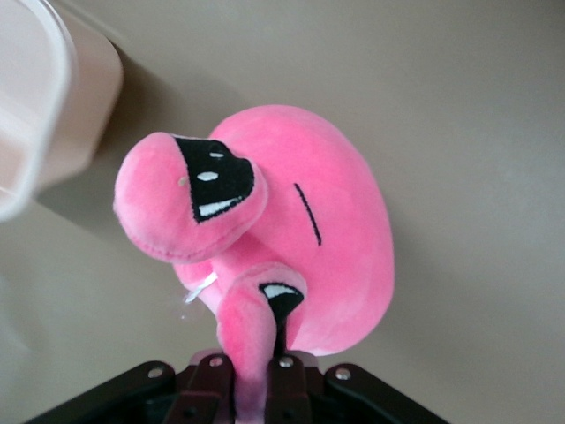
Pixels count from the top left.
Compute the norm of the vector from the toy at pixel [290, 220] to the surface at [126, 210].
around 77 mm
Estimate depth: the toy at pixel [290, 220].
around 168 mm
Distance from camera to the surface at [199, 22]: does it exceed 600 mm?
no
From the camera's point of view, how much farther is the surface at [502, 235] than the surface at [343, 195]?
around 267 mm
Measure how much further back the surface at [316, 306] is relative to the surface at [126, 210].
around 56 mm
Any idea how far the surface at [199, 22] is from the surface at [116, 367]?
around 565 mm
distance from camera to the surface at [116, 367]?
around 592 mm
